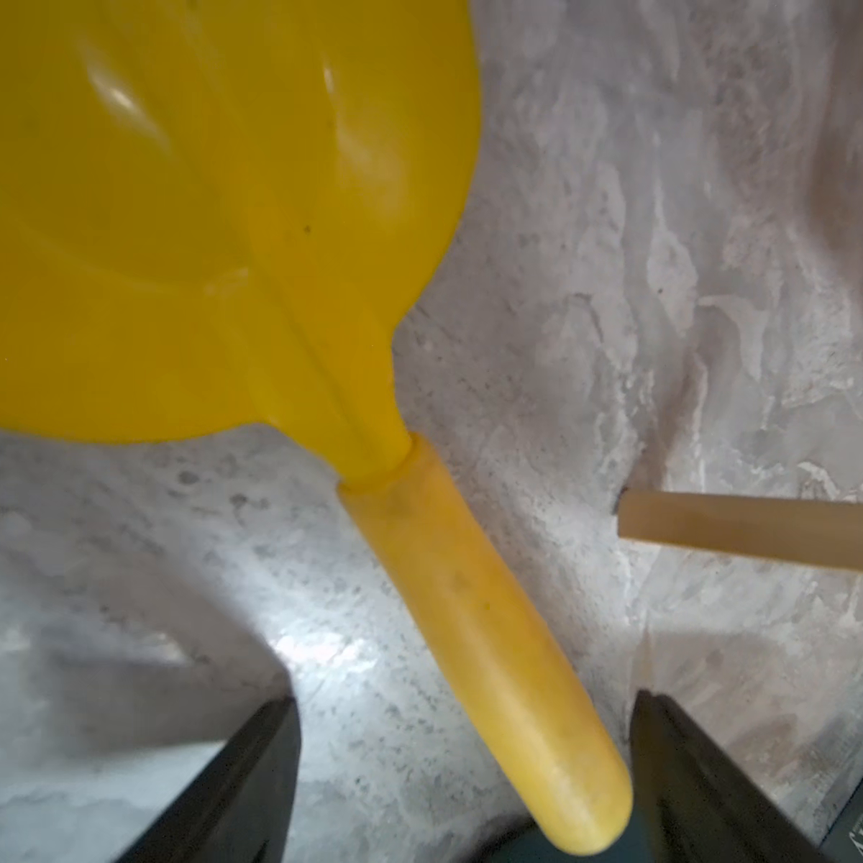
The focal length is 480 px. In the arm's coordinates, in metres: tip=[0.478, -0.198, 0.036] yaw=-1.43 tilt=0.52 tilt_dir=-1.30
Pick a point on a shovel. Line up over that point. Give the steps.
Shovel: at (461, 598)
Going straight down, the gripper lands at: (466, 715)
Offset right in the picture ≈ -0.002 m
Offset up in the picture ≈ 0.029 m
Picture right, in the arm's axes = (cos(yaw), sin(yaw)) = (cos(-1.43), sin(-1.43)) = (0.140, -0.990)
Picture up, in the arm's axes = (-sin(yaw), cos(yaw)) = (0.990, 0.140)
Move = offset right · picture right + offset up · picture up = -0.002 · (0.140, -0.990) + 0.029 · (0.990, 0.140) = (0.028, 0.006) m
Target = tip + move = (0.478, -0.198) + (0.028, 0.006) = (0.506, -0.192) m
Length of the move = √(0.028² + 0.006²) = 0.029 m
Already lined up (within 0.02 m)? 0.029 ≥ 0.02, so no
